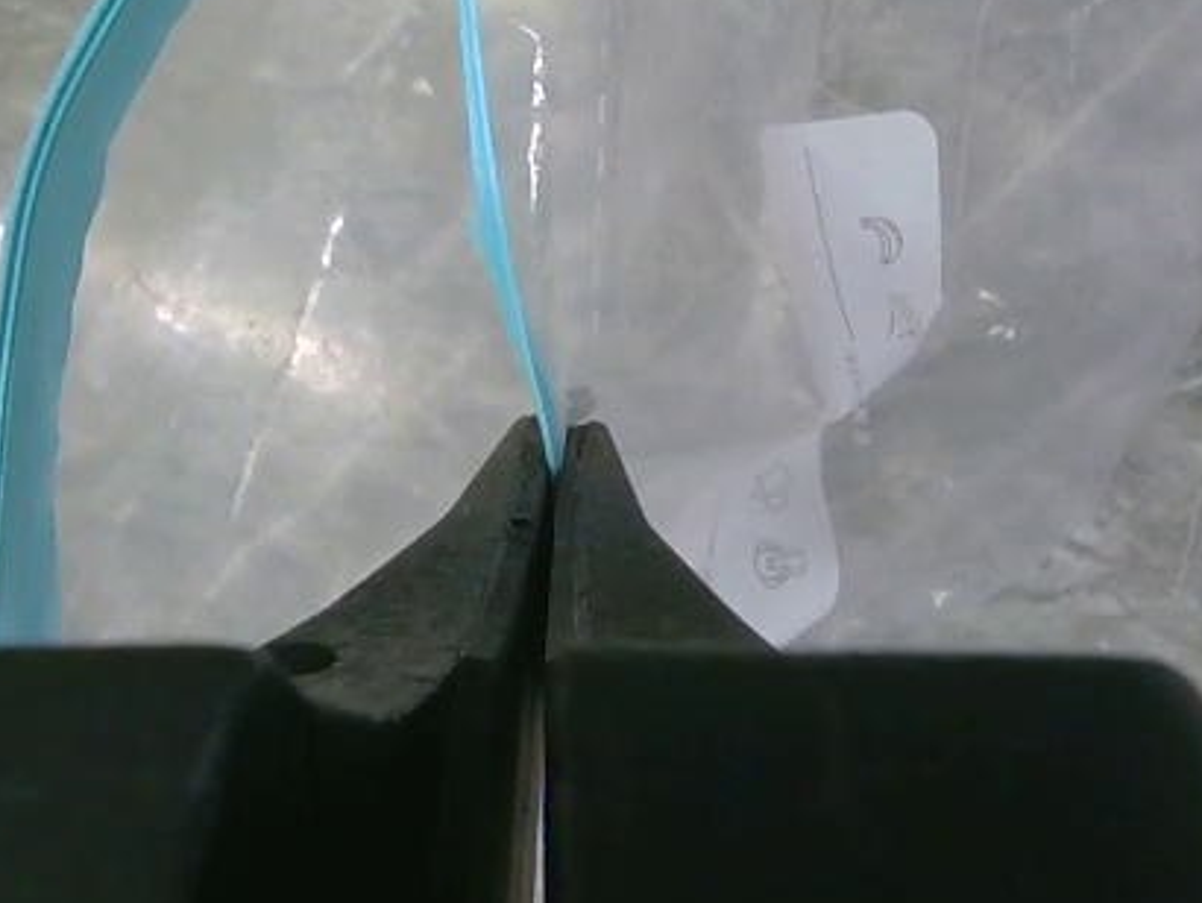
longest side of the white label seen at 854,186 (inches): 3.1
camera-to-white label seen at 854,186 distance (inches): 13.1
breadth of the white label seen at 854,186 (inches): 1.8
